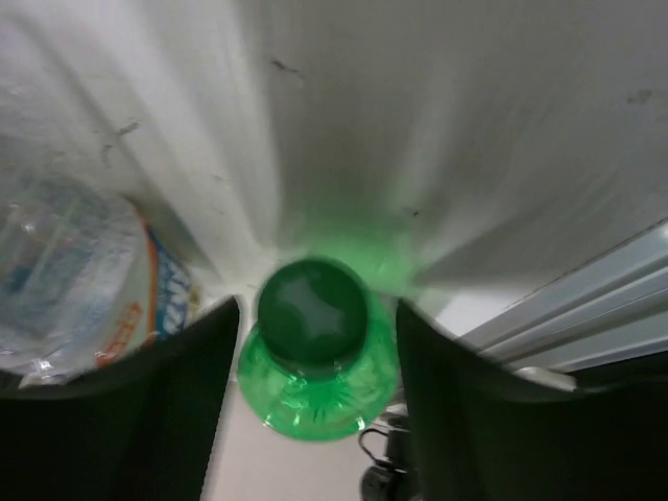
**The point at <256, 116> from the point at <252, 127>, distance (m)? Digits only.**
0.004

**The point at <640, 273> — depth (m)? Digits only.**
0.107

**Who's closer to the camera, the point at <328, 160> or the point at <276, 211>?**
point at <328, 160>

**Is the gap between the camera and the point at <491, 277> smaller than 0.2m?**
Yes

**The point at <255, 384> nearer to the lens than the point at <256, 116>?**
No

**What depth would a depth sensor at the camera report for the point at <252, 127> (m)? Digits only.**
0.089

